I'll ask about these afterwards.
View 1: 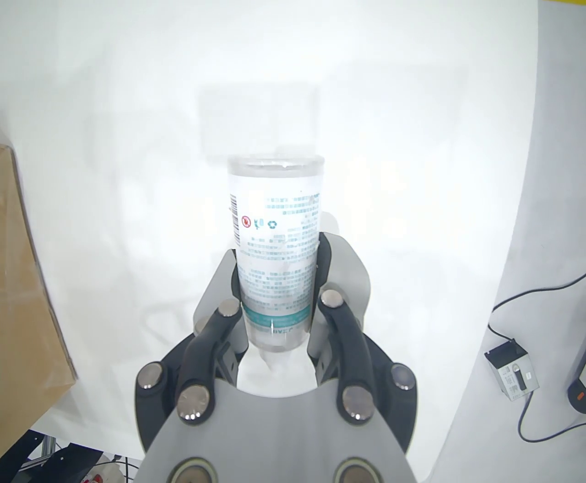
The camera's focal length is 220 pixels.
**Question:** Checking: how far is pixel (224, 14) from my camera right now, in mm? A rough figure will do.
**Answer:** I'd say 106 mm.

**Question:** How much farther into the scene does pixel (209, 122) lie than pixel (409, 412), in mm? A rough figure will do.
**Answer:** 66 mm, approximately.

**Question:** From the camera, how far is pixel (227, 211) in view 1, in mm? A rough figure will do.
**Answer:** The depth is 142 mm.

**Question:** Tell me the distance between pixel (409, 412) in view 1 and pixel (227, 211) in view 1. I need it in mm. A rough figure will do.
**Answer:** About 128 mm apart.

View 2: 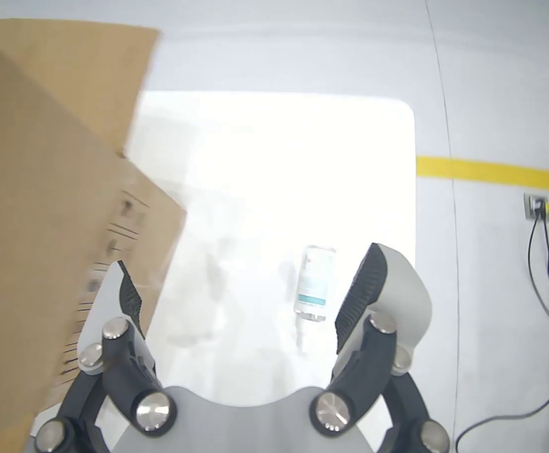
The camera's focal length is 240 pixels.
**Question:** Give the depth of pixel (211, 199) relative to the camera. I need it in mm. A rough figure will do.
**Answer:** I'd say 369 mm.

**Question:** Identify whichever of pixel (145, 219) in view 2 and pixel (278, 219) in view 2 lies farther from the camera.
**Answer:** The more distant is pixel (278, 219) in view 2.

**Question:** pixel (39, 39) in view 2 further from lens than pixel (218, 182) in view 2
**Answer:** no

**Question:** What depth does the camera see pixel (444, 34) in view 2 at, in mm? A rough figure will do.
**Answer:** Around 1290 mm.

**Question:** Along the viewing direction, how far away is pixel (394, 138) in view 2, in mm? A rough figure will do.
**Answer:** Looks like 387 mm.

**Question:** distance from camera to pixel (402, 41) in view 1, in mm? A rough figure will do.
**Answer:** 104 mm from the camera.

